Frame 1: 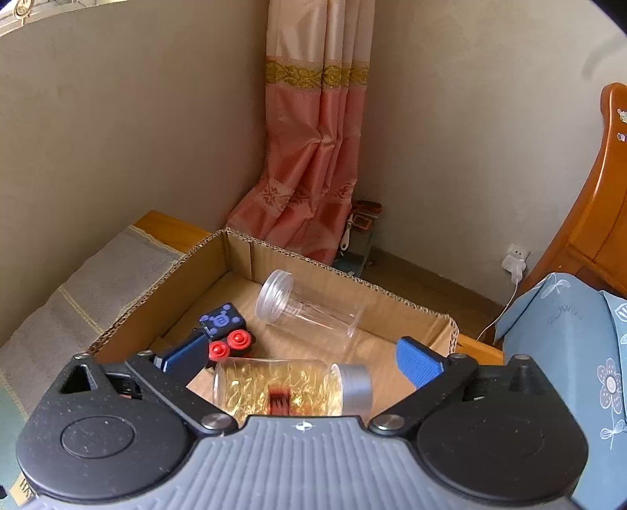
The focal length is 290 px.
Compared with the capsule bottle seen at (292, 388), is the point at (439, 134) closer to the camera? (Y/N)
N
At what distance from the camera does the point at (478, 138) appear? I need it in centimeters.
Around 70.8cm
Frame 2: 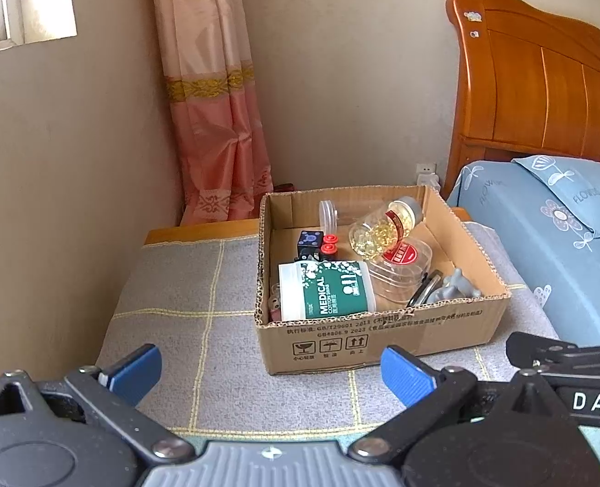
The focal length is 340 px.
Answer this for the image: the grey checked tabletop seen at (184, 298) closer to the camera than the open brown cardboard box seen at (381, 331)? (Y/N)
N
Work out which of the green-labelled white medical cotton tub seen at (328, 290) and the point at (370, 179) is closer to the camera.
The green-labelled white medical cotton tub seen at (328, 290)
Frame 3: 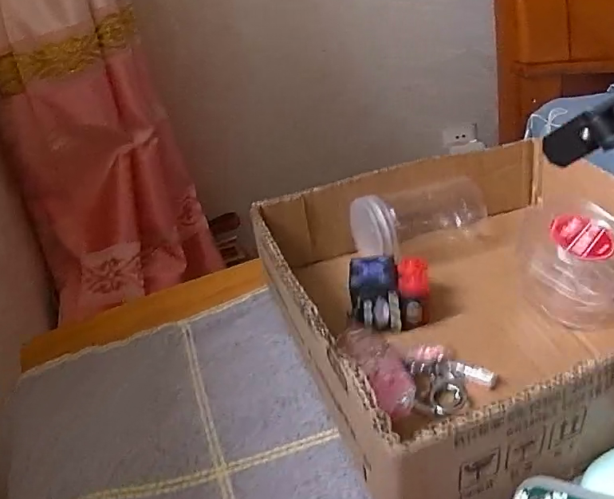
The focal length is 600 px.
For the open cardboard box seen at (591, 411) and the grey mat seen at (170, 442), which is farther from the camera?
The grey mat
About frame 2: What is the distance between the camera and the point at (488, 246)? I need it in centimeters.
Around 48.9cm
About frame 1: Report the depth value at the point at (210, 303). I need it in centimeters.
Around 30.1cm
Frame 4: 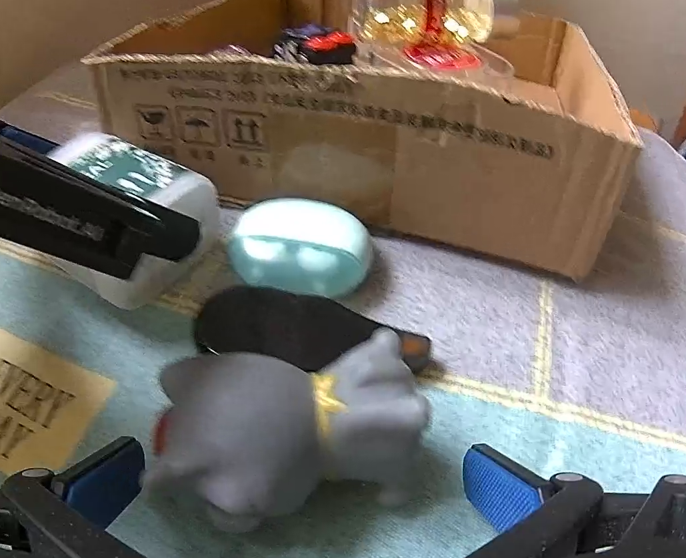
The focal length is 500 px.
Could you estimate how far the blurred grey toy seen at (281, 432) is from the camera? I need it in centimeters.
Around 11.1cm
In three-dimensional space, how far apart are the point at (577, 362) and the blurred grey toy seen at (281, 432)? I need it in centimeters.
Around 13.8cm
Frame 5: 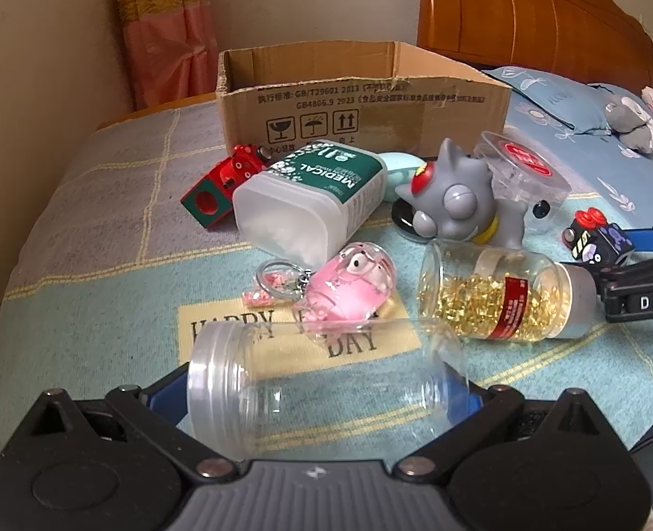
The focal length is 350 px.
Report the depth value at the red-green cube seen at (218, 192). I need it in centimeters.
Around 20.0cm
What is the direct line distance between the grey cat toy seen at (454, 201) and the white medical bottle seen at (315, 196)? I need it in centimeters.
Around 7.1cm
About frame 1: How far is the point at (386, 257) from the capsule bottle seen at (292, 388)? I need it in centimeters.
Around 104.6cm
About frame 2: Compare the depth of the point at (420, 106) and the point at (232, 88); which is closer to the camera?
The point at (232, 88)
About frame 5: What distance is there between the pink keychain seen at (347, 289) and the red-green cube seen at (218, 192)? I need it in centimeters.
Around 10.2cm
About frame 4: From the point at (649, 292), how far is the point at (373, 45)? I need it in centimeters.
Around 20.2cm
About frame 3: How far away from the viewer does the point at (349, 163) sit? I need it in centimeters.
Around 127.9cm
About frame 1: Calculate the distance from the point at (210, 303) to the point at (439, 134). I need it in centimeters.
Around 83.0cm
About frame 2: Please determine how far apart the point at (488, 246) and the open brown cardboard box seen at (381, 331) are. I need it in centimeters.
Around 31.0cm
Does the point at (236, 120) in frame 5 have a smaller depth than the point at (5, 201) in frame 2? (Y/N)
Y
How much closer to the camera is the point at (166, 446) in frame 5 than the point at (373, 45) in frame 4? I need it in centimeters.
20.1cm
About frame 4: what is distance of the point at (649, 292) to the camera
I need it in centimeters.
Around 22.4cm
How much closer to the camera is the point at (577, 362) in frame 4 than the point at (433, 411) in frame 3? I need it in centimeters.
11.0cm
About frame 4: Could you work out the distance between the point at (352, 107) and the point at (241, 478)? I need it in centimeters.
Around 14.5cm
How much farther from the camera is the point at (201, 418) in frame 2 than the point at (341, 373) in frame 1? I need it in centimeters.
11.7cm
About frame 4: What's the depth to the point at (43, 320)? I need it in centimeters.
Around 18.8cm
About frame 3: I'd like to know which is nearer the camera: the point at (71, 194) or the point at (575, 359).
The point at (575, 359)
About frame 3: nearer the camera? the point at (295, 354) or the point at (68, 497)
The point at (68, 497)
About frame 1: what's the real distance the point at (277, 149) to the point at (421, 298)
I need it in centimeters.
Around 78.7cm
